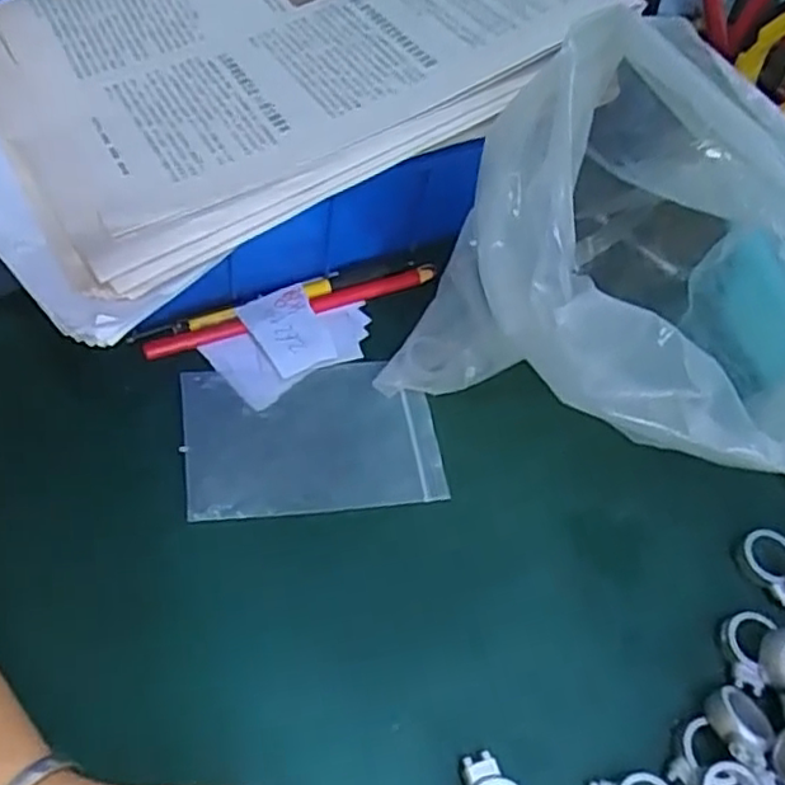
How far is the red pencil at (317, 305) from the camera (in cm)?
41.7
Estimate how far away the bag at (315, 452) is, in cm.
38.1
